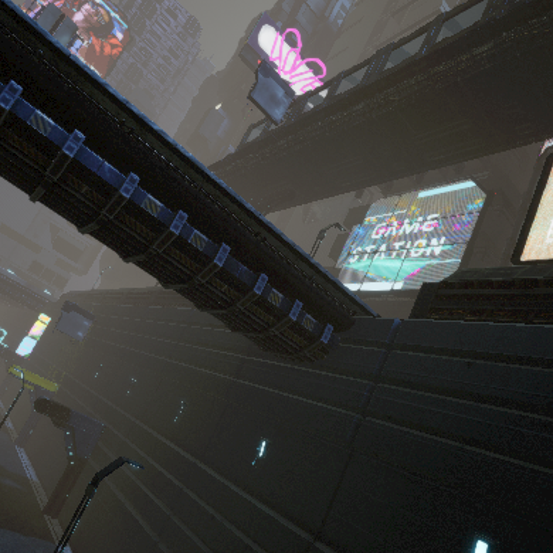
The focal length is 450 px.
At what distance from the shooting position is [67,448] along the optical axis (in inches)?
812

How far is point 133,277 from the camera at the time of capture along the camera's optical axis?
256 ft

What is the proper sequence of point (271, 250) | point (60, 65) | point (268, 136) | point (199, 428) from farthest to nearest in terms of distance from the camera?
point (268, 136) > point (199, 428) > point (271, 250) > point (60, 65)

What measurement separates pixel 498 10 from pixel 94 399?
85.1ft

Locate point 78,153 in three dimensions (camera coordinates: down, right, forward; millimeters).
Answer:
(-2468, -4074, 9148)

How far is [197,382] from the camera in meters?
17.8

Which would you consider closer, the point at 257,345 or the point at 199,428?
the point at 257,345

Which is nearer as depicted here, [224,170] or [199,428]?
[199,428]

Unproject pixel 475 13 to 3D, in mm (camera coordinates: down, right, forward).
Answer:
(-20913, 15681, 40746)

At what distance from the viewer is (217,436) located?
50.2ft

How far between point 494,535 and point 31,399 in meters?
31.1

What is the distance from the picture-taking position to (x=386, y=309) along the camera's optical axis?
1118 inches

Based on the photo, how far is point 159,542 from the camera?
558 inches

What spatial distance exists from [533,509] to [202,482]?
967 centimetres

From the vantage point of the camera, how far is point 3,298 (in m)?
63.2

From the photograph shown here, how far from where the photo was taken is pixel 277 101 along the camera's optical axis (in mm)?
28005

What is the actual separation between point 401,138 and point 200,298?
1515 centimetres

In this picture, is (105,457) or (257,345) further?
(105,457)

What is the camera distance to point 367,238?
33.2m

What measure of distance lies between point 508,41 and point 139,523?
21.5 m

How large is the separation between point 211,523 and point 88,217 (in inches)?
370

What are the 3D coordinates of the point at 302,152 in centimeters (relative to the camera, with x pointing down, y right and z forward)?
(-697, 131, 2712)

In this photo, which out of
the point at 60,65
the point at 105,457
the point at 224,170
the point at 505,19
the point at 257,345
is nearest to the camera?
the point at 60,65
